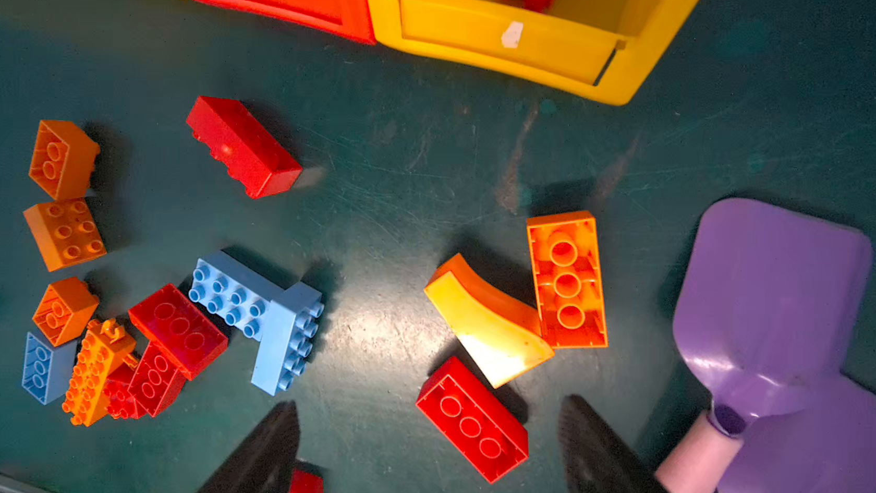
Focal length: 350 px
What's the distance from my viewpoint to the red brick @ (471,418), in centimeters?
21.0 cm
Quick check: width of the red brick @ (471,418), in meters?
0.038 m
